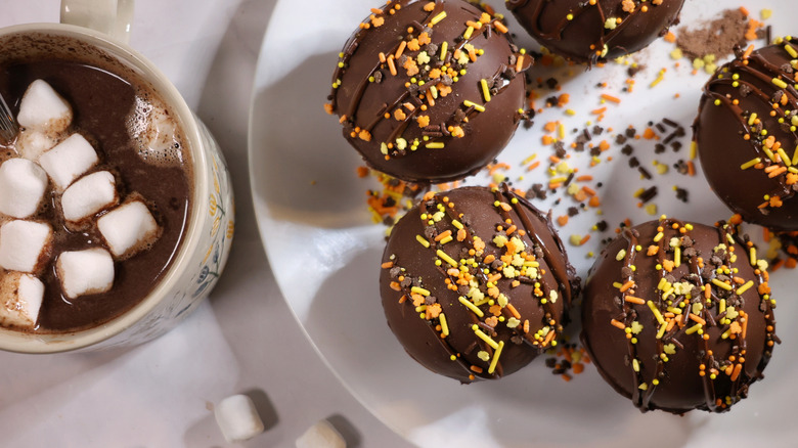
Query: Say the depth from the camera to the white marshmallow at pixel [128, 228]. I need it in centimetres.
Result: 28.6 cm.
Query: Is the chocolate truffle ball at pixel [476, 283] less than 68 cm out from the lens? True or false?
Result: True.
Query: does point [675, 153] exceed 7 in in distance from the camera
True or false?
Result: True.
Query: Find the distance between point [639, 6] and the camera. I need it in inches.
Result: 11.8 in.
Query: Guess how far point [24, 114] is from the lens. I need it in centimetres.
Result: 29.1 cm.
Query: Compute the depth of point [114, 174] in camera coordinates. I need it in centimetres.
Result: 29.2 cm.
